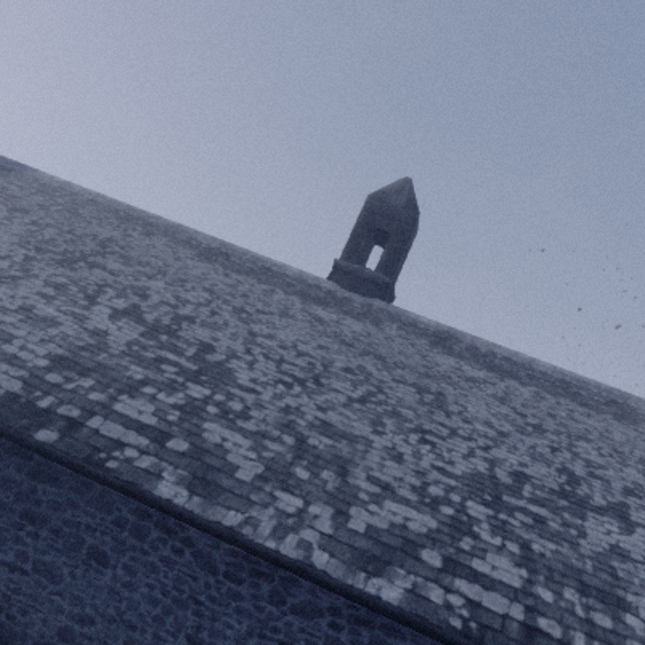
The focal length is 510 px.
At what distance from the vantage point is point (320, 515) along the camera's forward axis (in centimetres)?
769

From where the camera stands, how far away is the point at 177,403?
937cm

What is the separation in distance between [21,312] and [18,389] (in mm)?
2511

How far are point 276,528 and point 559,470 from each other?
6108 mm

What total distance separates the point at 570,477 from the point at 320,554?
577 cm

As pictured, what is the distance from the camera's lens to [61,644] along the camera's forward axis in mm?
7132

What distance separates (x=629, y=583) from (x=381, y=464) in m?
4.52

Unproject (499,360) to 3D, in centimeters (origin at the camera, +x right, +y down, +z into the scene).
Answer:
(485, 108, 1367)

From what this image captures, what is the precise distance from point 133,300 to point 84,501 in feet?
18.2

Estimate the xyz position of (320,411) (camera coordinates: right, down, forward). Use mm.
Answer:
(-25, 1825, 10121)

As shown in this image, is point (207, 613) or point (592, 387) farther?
point (592, 387)

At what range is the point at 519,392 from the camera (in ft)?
41.0

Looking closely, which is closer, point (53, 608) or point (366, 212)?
point (53, 608)

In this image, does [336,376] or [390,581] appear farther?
[336,376]

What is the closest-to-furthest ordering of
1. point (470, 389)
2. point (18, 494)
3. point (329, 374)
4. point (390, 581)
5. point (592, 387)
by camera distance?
point (390, 581) → point (18, 494) → point (329, 374) → point (470, 389) → point (592, 387)

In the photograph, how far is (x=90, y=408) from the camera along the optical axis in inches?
348

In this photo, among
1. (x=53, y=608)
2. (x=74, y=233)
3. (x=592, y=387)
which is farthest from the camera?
(x=74, y=233)

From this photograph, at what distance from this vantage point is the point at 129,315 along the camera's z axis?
11.7 metres

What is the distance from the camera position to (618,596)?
288 inches

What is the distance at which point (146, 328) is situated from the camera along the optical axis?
11.4m

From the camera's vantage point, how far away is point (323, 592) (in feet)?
22.5

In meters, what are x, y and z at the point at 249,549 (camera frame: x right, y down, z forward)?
(-1.03, 3.26, 7.01)

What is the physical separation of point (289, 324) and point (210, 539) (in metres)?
6.55
